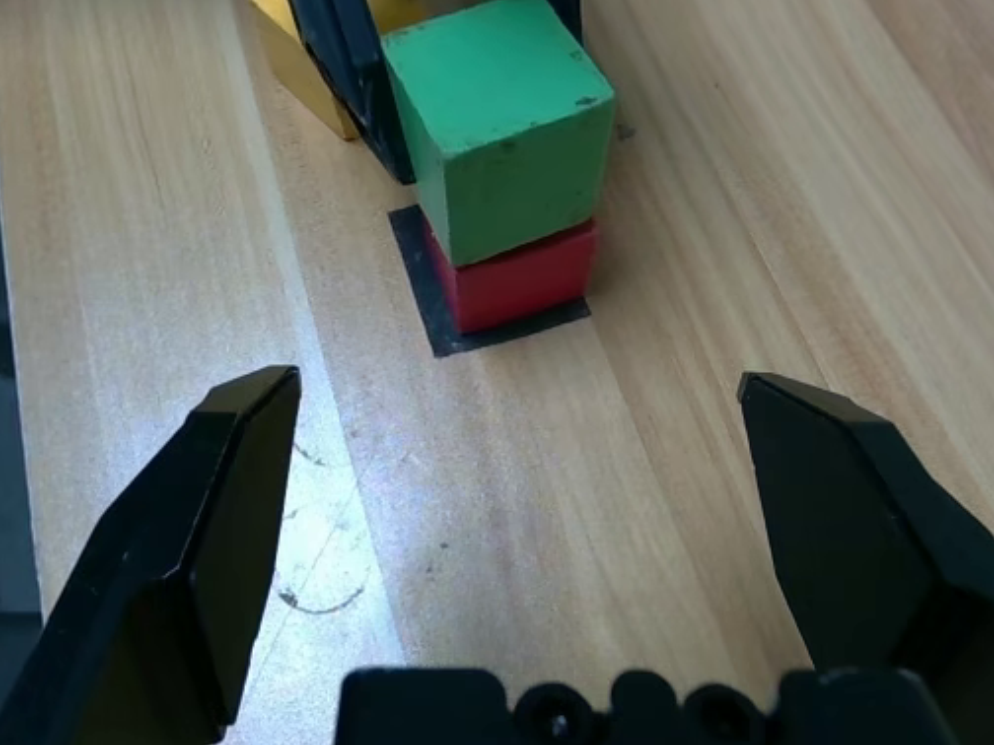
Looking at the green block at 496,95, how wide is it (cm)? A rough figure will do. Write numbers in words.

Five centimetres.

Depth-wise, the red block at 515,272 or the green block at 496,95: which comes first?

The green block.

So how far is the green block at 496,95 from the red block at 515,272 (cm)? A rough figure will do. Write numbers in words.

Six centimetres.

